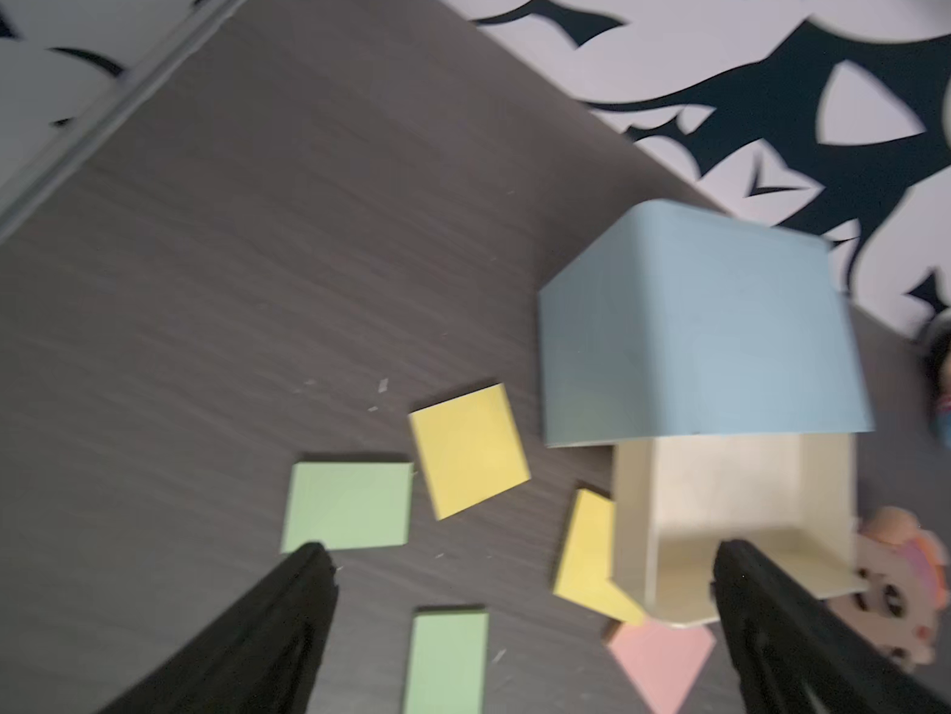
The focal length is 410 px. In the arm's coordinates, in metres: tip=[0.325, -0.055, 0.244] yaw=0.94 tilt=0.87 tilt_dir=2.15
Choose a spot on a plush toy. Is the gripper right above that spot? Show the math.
Plush toy: pixel (896, 584)
Where the gripper would land: (397, 510)
Gap right in the picture ≈ 0.406 m
Gap up in the picture ≈ -0.063 m
Picture right, in the arm's axes = (cos(yaw), sin(yaw)) = (cos(0.94), sin(0.94)) = (0.590, 0.808)
Picture up, in the arm's axes = (-sin(yaw), cos(yaw)) = (-0.808, 0.590)
Move = gap right × picture right + gap up × picture up = 0.406 × (0.590, 0.808) + (-0.063) × (-0.808, 0.590) = (0.290, 0.291) m
Goal = tip + move = (0.325, -0.055) + (0.290, 0.291) = (0.615, 0.236) m
Distance to move = √(0.290² + 0.291²) = 0.411 m
Lined up (within 0.02 m)? 0.411 ≥ 0.02, so no
